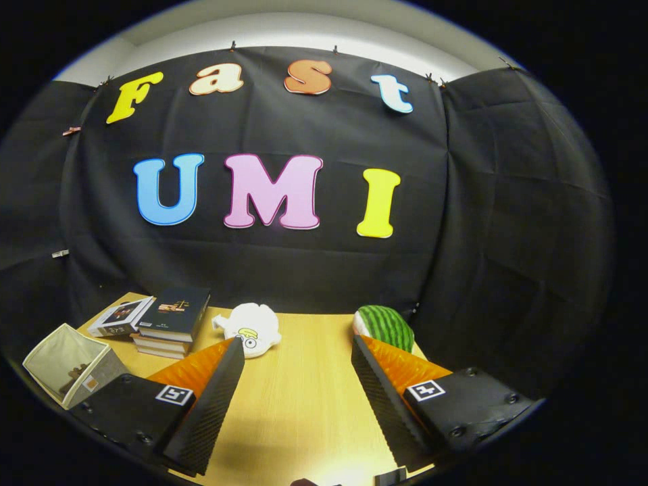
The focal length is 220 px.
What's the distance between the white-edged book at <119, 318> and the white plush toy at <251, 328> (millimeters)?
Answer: 427
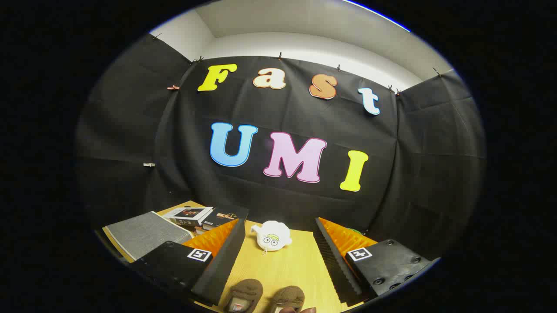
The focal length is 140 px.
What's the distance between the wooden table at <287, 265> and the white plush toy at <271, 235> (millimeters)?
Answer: 165
